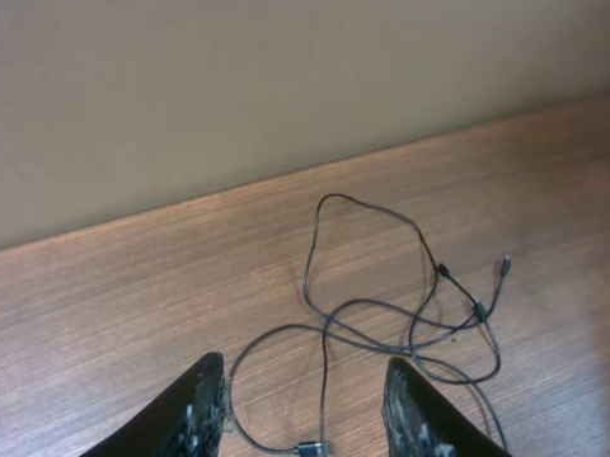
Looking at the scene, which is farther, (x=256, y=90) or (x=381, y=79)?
(x=381, y=79)

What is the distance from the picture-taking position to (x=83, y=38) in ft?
1.207

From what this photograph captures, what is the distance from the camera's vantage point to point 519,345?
0.470 m

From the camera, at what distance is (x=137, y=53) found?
397 millimetres

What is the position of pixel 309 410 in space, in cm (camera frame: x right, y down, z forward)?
(0.5, 18.7, 42.2)

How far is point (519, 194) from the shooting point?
60.1 cm

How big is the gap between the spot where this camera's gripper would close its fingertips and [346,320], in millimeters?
395

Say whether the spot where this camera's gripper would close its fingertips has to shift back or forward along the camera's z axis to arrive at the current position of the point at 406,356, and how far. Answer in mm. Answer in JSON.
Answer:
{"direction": "forward", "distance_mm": 361}

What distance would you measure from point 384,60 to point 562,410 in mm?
451

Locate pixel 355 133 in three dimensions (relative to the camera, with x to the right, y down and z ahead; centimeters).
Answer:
(7.4, -14.0, 60.9)

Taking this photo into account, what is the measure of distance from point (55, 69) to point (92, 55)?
36 millimetres

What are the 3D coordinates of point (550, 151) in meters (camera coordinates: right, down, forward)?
(0.398, -0.124, 0.657)

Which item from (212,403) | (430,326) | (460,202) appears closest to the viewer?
(212,403)

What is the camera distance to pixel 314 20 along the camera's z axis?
1.442 ft

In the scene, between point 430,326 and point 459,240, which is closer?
point 430,326

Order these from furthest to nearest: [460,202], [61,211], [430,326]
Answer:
[460,202] > [61,211] > [430,326]

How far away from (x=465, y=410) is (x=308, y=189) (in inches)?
13.27

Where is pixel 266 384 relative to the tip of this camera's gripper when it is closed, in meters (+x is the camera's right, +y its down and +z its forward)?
(-0.041, 0.131, 0.340)

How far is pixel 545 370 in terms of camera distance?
1.492 feet

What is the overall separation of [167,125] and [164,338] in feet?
0.792

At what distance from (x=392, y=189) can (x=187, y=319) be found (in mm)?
329

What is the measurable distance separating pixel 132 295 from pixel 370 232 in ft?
1.005

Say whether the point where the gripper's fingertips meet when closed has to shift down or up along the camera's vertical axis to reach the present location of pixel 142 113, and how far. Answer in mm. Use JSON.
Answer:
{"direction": "up", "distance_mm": 159}

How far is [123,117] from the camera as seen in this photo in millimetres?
446

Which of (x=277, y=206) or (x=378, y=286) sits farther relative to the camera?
(x=277, y=206)

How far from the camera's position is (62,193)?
0.494 meters

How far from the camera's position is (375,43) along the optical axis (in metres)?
0.494
